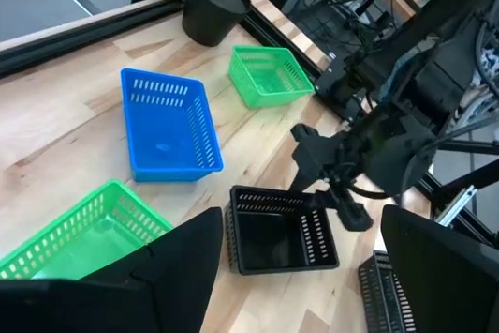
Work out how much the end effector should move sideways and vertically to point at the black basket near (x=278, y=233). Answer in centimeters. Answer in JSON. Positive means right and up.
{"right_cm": -0.5, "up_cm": -20.3}
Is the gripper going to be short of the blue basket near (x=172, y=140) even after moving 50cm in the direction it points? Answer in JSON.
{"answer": false}
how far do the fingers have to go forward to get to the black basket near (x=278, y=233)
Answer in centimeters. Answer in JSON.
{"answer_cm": 31.5}
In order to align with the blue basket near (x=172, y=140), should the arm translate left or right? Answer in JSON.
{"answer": "left"}
